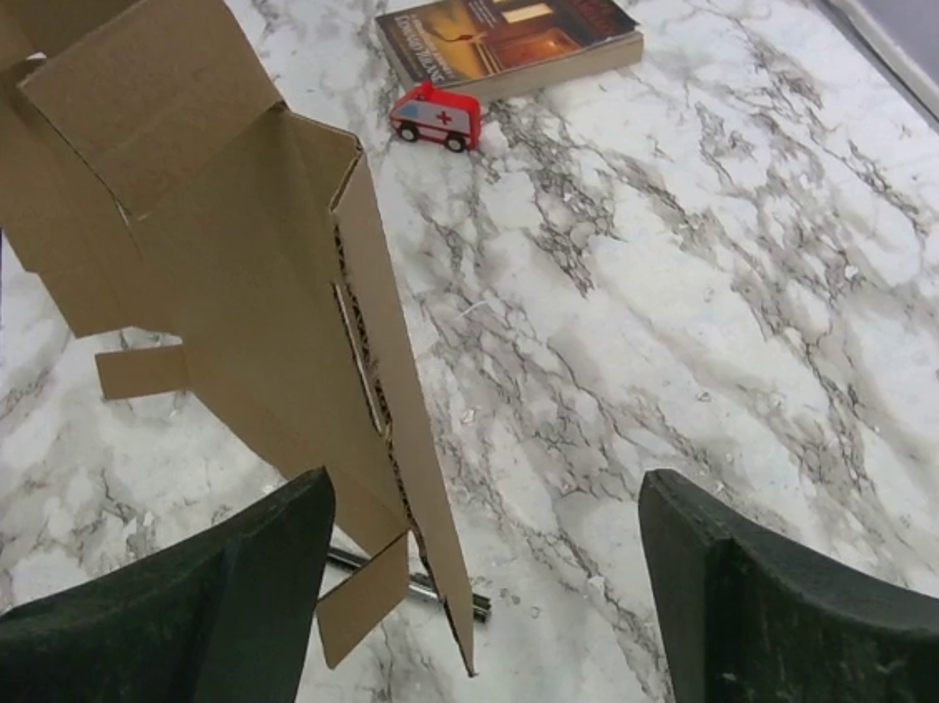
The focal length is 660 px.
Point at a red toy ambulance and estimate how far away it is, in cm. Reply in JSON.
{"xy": [436, 115], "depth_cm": 48.4}
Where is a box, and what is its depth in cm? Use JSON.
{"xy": [155, 181], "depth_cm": 11.4}
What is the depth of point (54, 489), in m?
0.376
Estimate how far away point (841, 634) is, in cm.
6.1
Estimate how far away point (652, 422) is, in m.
0.395
